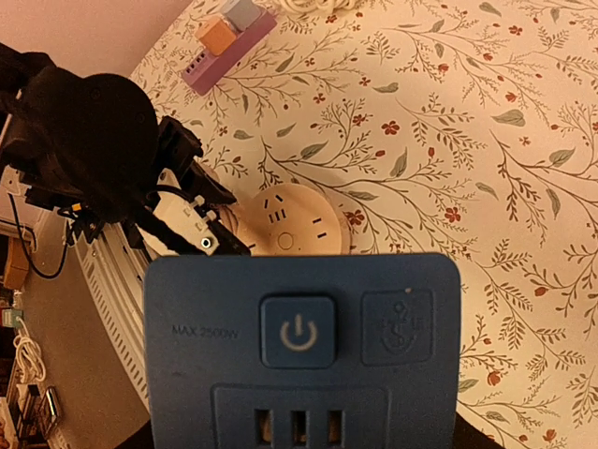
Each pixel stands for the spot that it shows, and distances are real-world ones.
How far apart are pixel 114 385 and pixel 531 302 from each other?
524 mm

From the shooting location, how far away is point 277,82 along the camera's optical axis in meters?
0.375

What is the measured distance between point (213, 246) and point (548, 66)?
1.196 feet

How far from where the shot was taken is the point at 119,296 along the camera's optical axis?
407mm

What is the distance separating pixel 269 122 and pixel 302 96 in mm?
50

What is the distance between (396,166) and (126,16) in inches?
25.68

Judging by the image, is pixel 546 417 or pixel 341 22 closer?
pixel 546 417

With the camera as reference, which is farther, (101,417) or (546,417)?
(101,417)

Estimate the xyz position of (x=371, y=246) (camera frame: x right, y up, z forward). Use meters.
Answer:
(0.065, -0.019, 0.279)

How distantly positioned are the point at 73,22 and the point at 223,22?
1.299 ft

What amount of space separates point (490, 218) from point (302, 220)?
0.541 ft

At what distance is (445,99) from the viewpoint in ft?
0.911

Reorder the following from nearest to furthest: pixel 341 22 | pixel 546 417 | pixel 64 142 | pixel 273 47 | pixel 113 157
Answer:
pixel 64 142, pixel 113 157, pixel 546 417, pixel 341 22, pixel 273 47

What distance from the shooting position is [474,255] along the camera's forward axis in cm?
23.8

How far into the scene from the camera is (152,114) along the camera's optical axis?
14.4 cm

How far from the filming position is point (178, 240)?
21.3cm

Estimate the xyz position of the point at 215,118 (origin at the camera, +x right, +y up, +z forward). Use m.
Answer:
(-0.112, 0.143, 0.406)

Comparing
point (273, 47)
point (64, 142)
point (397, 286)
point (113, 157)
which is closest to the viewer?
point (397, 286)

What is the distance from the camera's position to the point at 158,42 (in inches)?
22.06

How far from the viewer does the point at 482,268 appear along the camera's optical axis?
0.233 m

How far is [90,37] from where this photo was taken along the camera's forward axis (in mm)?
494

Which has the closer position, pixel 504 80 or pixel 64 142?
pixel 64 142

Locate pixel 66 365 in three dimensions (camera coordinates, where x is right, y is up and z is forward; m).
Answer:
(-0.434, -0.263, 0.449)
